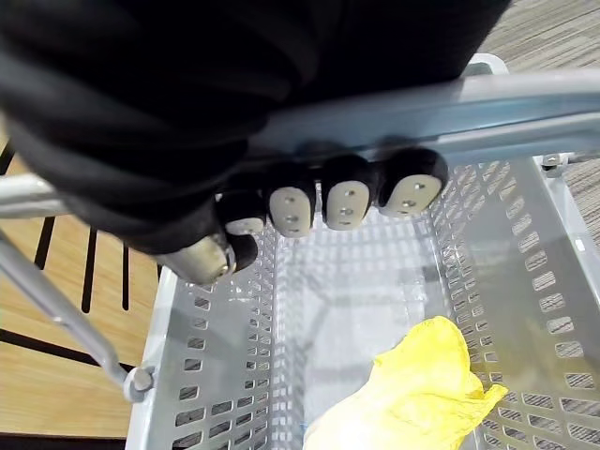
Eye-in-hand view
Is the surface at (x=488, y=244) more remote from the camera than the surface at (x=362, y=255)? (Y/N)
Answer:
N
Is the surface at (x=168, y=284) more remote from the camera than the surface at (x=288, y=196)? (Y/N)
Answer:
Y
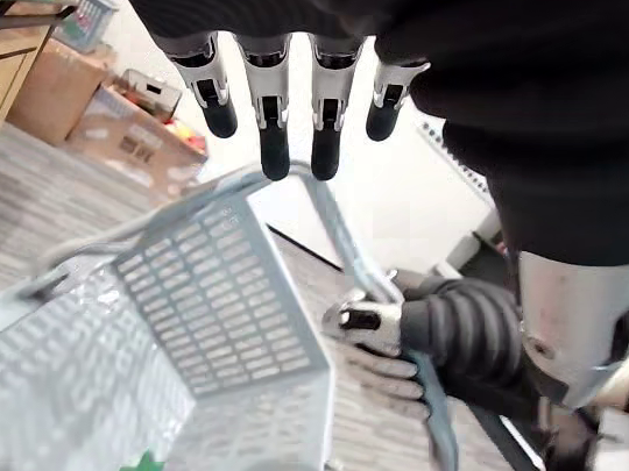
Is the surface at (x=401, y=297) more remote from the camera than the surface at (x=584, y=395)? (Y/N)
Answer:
Y
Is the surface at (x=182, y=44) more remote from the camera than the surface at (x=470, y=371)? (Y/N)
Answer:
N
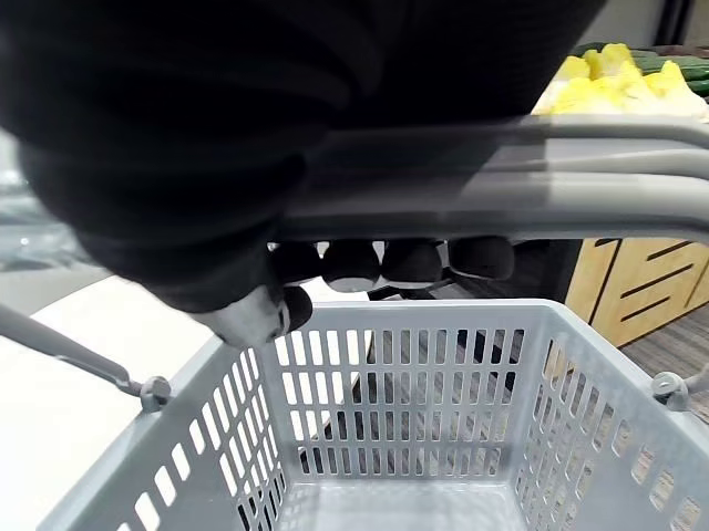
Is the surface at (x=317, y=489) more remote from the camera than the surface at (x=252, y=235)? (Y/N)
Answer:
Y
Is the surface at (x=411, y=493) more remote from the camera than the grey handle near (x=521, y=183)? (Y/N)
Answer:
Y
